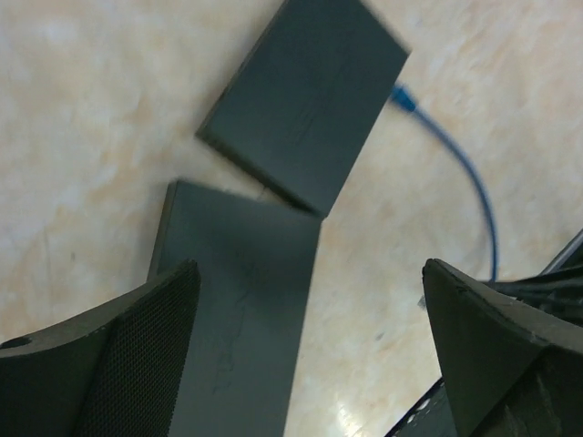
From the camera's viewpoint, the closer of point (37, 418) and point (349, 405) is point (37, 418).
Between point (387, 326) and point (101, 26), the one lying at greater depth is point (387, 326).
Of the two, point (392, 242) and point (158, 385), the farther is point (392, 242).
